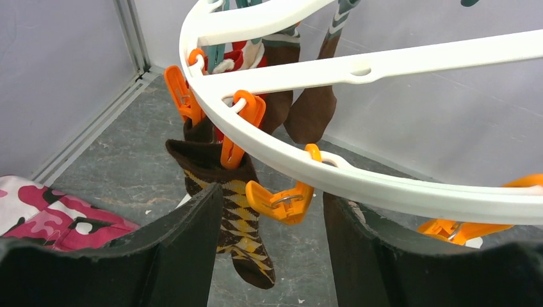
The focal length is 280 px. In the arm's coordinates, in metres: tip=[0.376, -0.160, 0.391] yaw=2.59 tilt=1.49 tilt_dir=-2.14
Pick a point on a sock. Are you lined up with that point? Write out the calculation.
Sock: at (210, 171)
Where the gripper would land if lowered vertically: (272, 188)
Gap right in the image ≈ -0.038 m
Gap up in the image ≈ 0.039 m
Image right, in the arm's axes = (cos(yaw), sin(yaw)) = (cos(2.59), sin(2.59)) = (-0.852, 0.524)
Image up, in the arm's axes = (-sin(yaw), cos(yaw)) = (-0.524, -0.852)
Move = gap right × image right + gap up × image up = -0.038 × (-0.852, 0.524) + 0.039 × (-0.524, -0.852) = (0.012, -0.053) m
New position = tip + move = (0.376, -0.160) + (0.012, -0.053) = (0.388, -0.213) m
Distance to move = √(0.012² + (-0.053)²) = 0.054 m
Lined up (within 0.02 m)? 0.054 ≥ 0.02, so no
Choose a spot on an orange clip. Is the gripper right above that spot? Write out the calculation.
Orange clip: at (283, 206)
Where the gripper would land if lowered vertically: (272, 188)
Gap right in the image ≈ 0.005 m
Gap up in the image ≈ -0.011 m
Image right, in the arm's axes = (cos(yaw), sin(yaw)) = (cos(2.59), sin(2.59)) = (-0.852, 0.524)
Image up, in the arm's axes = (-sin(yaw), cos(yaw)) = (-0.524, -0.852)
Move = gap right × image right + gap up × image up = 0.005 × (-0.852, 0.524) + (-0.011) × (-0.524, -0.852) = (0.002, 0.012) m
New position = tip + move = (0.376, -0.160) + (0.002, 0.012) = (0.378, -0.148) m
Distance to move = √(0.002² + 0.012²) = 0.012 m
Lined up (within 0.02 m)? 0.012 < 0.02, so yes
